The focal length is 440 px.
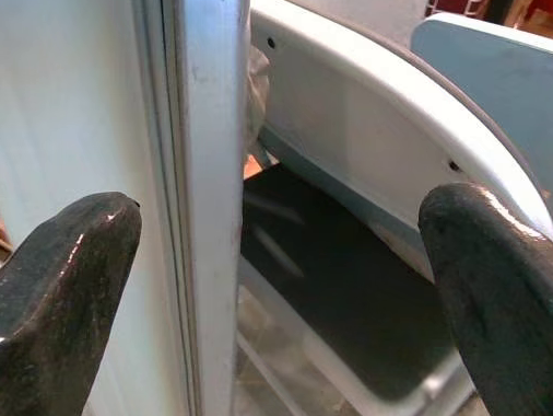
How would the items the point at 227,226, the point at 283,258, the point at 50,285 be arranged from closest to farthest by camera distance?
the point at 50,285, the point at 227,226, the point at 283,258

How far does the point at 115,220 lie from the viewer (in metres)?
0.084

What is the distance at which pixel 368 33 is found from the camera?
257 mm

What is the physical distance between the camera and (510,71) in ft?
1.875

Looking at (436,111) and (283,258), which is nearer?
(436,111)

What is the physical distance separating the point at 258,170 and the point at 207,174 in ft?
1.703

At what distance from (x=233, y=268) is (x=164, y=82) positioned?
0.368 feet

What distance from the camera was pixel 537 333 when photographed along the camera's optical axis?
6.7cm

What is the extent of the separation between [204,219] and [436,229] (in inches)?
5.05

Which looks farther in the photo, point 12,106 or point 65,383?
point 12,106

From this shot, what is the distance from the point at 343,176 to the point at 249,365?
1.893ft

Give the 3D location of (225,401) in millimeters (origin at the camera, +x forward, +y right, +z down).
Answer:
(341, -39, 147)

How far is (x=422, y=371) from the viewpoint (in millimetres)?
478

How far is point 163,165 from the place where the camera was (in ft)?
0.618

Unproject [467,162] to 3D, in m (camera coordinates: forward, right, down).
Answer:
(0.239, 0.100, -0.024)

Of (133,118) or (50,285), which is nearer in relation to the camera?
(50,285)

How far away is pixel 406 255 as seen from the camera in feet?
1.836

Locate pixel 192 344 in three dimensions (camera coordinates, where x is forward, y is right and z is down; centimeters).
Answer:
(27.4, -5.2, 8.4)

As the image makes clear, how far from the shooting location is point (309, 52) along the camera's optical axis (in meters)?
0.268

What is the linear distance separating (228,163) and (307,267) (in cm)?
38.4

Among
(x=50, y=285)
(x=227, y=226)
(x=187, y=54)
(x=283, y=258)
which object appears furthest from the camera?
(x=283, y=258)

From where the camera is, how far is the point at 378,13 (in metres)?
0.786

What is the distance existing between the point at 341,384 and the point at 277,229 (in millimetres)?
210
